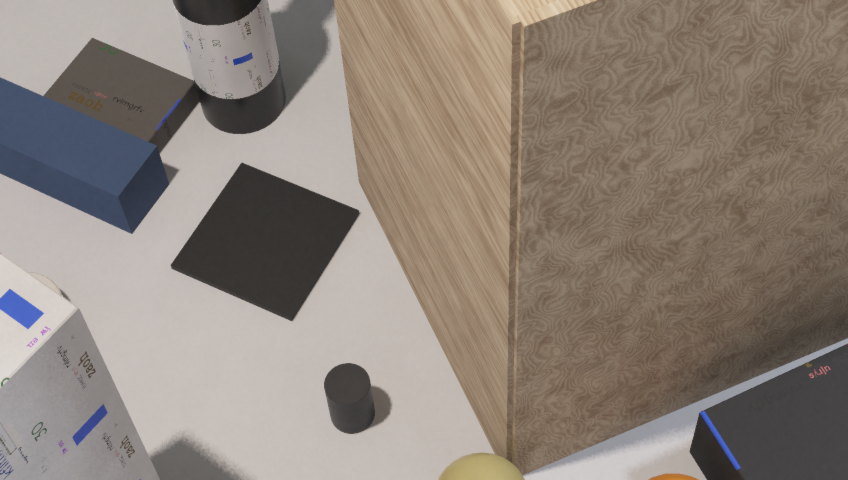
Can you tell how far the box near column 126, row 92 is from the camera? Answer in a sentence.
The distance between the lens and the box near column 126, row 92 is 103.9 cm.
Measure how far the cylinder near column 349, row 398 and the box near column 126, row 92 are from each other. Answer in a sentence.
The actual distance between the cylinder near column 349, row 398 and the box near column 126, row 92 is close to 29.8 cm.
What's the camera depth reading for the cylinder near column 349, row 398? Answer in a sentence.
In camera coordinates, the cylinder near column 349, row 398 has a depth of 88.4 cm.
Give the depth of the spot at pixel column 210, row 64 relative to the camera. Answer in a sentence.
The distance between the lens and the spot at pixel column 210, row 64 is 98.1 cm.
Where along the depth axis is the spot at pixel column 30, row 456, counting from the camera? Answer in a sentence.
The spot at pixel column 30, row 456 is at a depth of 69.2 cm.
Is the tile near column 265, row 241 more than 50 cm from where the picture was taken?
yes
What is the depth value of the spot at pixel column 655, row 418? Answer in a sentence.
The estimated depth of the spot at pixel column 655, row 418 from the camera is 91.3 cm.
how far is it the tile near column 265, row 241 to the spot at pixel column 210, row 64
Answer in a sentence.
As the crow flies, the tile near column 265, row 241 to the spot at pixel column 210, row 64 is 12.1 cm.
